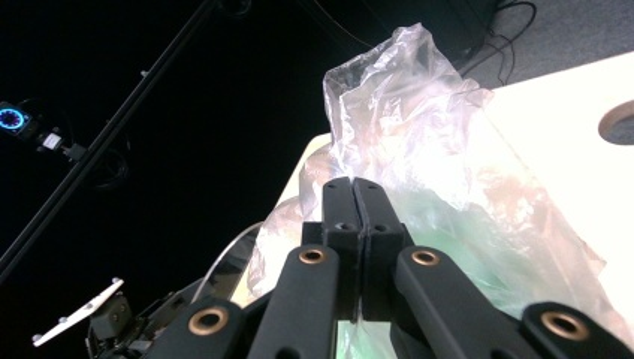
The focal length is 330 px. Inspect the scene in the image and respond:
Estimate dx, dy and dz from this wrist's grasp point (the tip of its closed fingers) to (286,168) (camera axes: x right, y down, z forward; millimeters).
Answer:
(-137, -53, 1271)

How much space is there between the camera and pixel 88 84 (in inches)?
37.45

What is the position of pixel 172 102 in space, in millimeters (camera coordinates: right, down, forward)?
(-488, -261, 1100)

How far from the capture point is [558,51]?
3.981 ft

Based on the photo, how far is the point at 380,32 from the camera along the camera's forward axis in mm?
1464

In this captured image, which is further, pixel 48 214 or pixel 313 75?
pixel 313 75

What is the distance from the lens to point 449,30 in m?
1.467

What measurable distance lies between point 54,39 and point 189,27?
1.252 ft

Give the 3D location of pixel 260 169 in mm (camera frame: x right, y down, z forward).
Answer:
(-224, -38, 1314)

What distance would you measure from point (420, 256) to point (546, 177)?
289 millimetres

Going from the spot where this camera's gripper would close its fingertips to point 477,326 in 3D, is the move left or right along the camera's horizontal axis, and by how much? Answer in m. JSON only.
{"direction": "right", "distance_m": 0.017}

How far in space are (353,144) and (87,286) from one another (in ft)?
3.667

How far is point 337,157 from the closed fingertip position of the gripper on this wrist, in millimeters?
54

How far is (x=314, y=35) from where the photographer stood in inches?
57.57

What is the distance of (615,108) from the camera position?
11.14 inches

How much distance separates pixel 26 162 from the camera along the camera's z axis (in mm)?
875

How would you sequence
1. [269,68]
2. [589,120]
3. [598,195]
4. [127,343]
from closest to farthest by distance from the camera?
[598,195] → [589,120] → [127,343] → [269,68]

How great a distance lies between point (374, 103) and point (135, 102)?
1.051 metres

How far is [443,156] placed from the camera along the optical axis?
0.459ft

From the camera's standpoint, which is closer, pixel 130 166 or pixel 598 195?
pixel 598 195

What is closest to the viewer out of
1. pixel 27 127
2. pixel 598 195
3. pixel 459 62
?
pixel 598 195

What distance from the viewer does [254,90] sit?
4.226 ft

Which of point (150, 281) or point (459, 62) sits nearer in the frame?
point (150, 281)

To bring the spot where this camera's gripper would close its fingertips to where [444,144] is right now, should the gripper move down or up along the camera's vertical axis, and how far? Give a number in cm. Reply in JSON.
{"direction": "up", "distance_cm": 2.2}

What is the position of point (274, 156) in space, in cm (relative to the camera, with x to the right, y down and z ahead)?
(-17.4, -9.5, 135.0)

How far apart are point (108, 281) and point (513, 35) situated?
72.98 inches

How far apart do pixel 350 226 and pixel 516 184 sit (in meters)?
0.085
